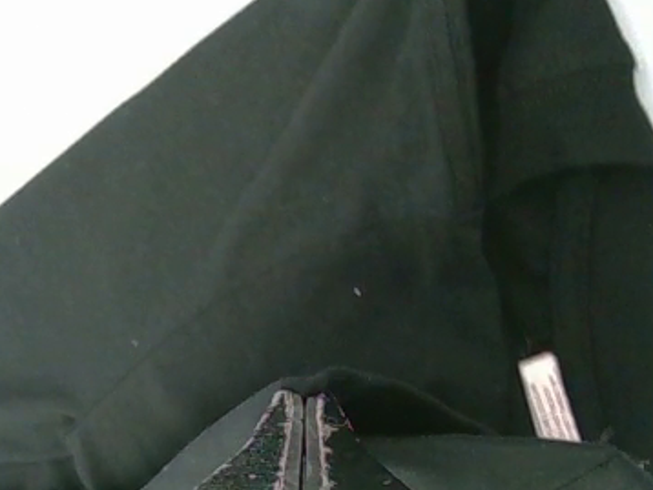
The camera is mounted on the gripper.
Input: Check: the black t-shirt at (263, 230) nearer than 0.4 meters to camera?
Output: Yep
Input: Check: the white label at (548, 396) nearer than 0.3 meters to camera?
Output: Yep
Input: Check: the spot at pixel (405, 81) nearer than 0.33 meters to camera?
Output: Yep
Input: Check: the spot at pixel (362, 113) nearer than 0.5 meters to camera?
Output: Yep
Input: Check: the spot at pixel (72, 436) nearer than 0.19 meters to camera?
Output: Nope
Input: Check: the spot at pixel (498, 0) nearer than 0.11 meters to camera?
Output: Nope
